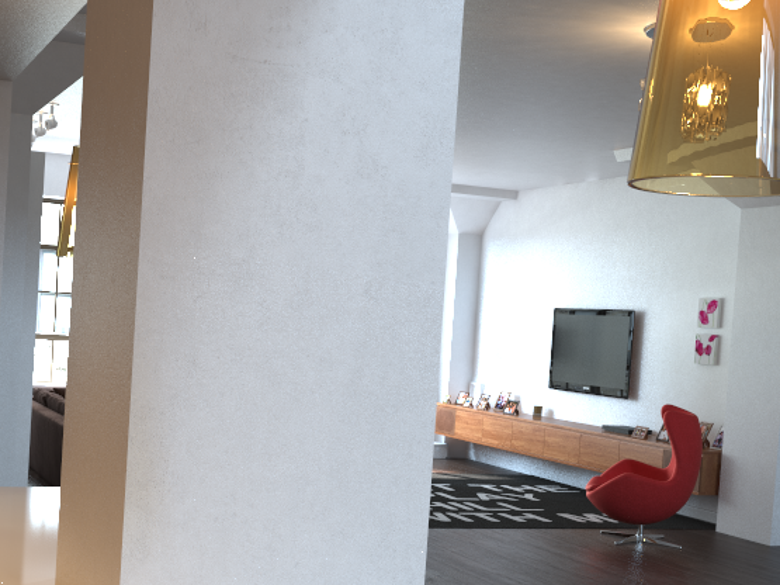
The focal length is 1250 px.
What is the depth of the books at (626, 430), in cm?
1124.9
